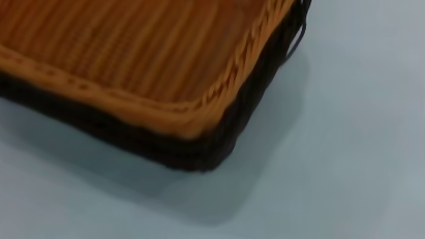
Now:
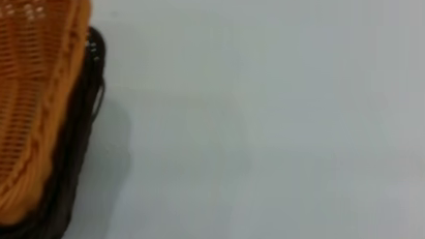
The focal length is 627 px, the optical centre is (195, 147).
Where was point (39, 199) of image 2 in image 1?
[217, 122]
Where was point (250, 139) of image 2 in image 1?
out of view
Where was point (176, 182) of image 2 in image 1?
[342, 142]
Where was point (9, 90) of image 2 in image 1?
[208, 10]
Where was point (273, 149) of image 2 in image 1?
out of view
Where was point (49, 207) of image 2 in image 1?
[224, 132]
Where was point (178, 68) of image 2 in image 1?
[374, 28]
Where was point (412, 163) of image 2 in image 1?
out of view
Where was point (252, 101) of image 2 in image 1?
out of view
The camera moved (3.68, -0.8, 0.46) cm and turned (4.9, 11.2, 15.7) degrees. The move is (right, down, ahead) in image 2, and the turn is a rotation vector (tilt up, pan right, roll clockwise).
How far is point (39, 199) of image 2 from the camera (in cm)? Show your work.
Same point in image 1: (217, 122)
Lens distortion: small
With the camera's turn undone = (217, 122) rotated by (-4.9, -11.2, -15.7) degrees = (95, 187)
Disparity in x = 95 - 39 = 56 px
Pixels from centre = 95 - 195 = -100 px
Depth = (focal length · move right - pixels from centre · move ahead) / disparity = (627 · 3.68 - (-100) · 0.46) / 56 = (2307.36 - (-46)) / 56 = 2353.36 / 56 = 42.0 cm
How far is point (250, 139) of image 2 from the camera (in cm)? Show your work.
Same point in image 1: out of view, so can't triangulate
Estimated depth ≈ 56.7 cm
